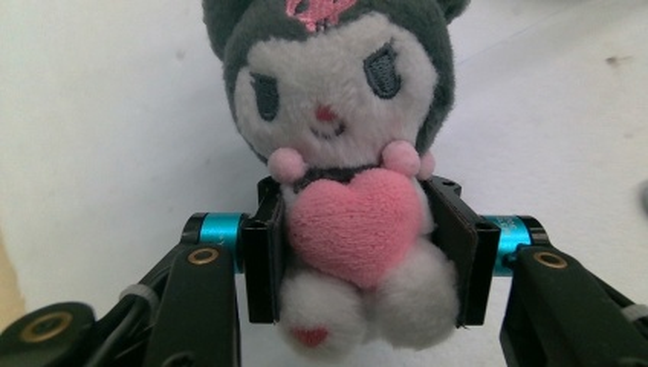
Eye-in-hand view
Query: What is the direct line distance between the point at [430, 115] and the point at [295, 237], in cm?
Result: 3.9 cm
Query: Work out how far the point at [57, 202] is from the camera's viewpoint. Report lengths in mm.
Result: 148 mm
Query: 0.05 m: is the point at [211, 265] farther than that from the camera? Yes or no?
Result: Yes
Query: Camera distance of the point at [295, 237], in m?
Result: 0.071 m
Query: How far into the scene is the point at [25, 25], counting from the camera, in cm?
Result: 17.1 cm
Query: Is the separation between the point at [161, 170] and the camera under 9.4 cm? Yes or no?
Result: No
